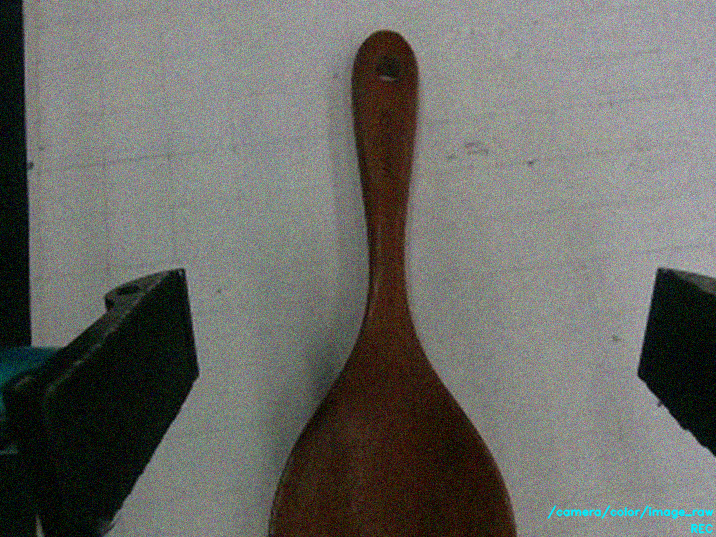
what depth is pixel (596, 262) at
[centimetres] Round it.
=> 17 cm.
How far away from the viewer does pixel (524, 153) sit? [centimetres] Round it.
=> 18 cm.
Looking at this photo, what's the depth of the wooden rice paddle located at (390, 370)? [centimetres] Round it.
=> 15 cm.
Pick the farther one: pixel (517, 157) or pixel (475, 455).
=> Pixel (517, 157).
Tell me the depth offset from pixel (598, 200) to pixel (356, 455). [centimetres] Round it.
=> -3 cm.
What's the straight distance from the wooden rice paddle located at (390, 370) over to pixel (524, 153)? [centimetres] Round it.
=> 9 cm.
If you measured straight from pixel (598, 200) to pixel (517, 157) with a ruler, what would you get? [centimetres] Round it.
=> 3 cm.
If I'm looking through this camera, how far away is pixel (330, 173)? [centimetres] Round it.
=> 18 cm.
